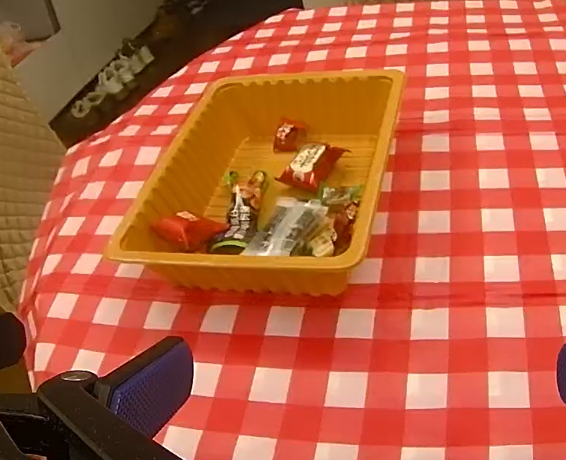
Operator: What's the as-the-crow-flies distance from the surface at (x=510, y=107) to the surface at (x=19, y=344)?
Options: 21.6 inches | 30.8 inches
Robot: 21.6 inches
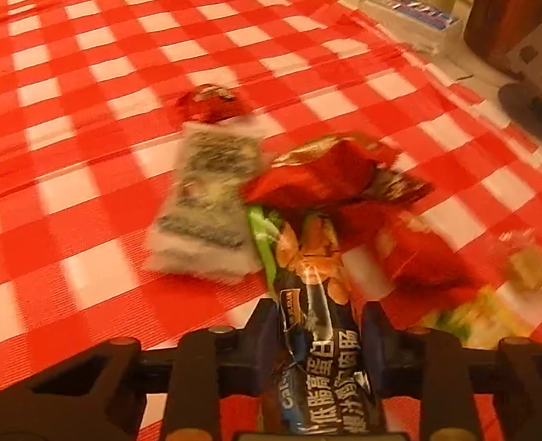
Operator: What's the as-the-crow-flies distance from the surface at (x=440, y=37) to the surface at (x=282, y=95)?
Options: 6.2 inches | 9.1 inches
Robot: 6.2 inches
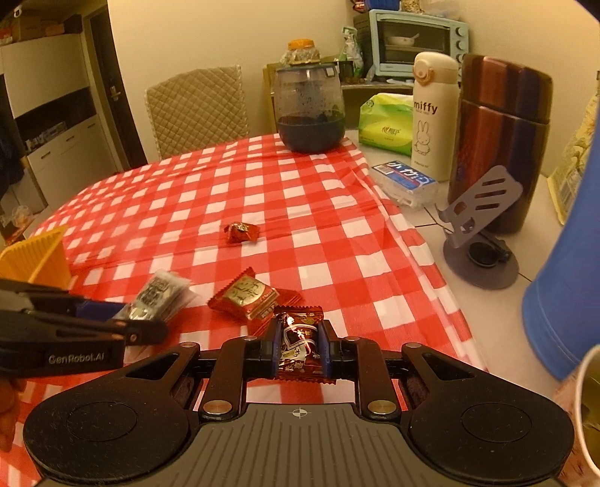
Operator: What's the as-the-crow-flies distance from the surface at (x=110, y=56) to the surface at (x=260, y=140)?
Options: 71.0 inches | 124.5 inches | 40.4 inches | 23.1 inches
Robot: 124.5 inches
